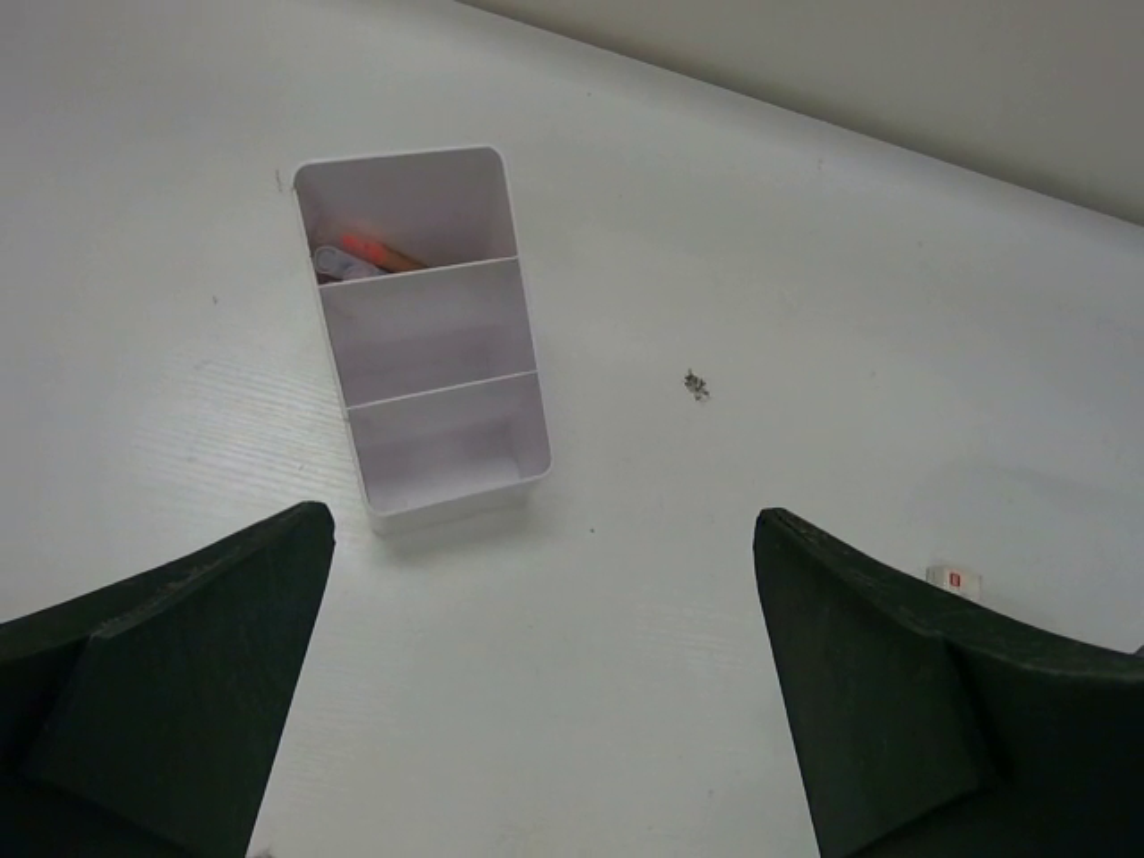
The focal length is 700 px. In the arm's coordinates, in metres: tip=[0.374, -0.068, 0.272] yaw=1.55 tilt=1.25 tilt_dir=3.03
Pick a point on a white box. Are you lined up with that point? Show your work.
White box: at (431, 347)
Going straight down, the gripper lands at: (436, 627)
Gap right in the image ≈ -0.017 m
Gap up in the image ≈ 0.148 m
Image right, in the arm's axes = (cos(yaw), sin(yaw)) = (cos(1.55), sin(1.55)) = (0.021, 1.000)
Image up, in the arm's axes = (-sin(yaw), cos(yaw)) = (-1.000, 0.021)
Move = gap right · image right + gap up · image up = -0.017 · (0.021, 1.000) + 0.148 · (-1.000, 0.021) = (-0.148, -0.014) m
Goal = tip + move = (0.374, -0.068) + (-0.148, -0.014) = (0.226, -0.082) m
Length of the move = √((-0.148)² + (-0.014)²) = 0.149 m
Lined up (within 0.02 m)? 0.149 ≥ 0.02, so no
